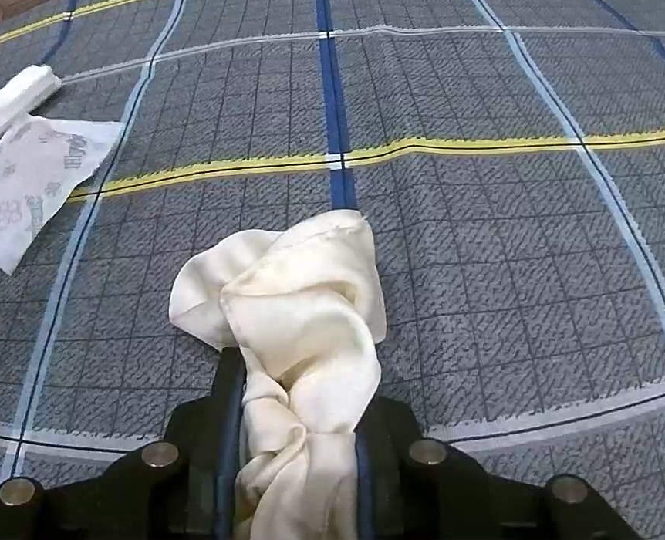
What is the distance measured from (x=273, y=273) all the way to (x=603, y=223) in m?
0.120

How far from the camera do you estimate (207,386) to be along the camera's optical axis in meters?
0.129

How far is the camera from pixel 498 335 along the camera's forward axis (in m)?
0.131

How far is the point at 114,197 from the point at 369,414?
0.477ft

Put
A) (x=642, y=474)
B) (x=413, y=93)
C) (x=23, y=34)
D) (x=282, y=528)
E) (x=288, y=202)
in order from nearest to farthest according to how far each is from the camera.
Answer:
(x=282, y=528) < (x=642, y=474) < (x=288, y=202) < (x=413, y=93) < (x=23, y=34)

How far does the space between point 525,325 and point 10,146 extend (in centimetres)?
23.7

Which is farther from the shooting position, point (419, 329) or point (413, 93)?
point (413, 93)

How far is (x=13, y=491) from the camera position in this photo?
61 mm

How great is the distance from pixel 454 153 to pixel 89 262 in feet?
0.482

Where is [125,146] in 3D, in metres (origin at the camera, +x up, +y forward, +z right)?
(0.058, 0.204, -0.098)

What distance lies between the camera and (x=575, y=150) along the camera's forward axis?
174mm

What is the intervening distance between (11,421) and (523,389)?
0.516ft

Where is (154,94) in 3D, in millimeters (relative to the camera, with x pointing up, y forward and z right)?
(93, 227, -93)

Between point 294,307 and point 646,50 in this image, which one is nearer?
point 294,307

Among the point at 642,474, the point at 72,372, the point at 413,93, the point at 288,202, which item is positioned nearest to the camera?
the point at 642,474

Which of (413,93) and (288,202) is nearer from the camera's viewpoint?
(288,202)

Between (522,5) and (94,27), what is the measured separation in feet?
1.021

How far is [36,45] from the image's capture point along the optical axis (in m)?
0.297

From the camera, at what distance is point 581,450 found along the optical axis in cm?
10.7

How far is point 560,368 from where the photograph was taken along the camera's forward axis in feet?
0.401

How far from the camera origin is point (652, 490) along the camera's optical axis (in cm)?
9.6

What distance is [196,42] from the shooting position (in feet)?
0.840

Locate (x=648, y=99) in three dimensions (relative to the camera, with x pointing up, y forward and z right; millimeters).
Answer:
(82, 191, 163)
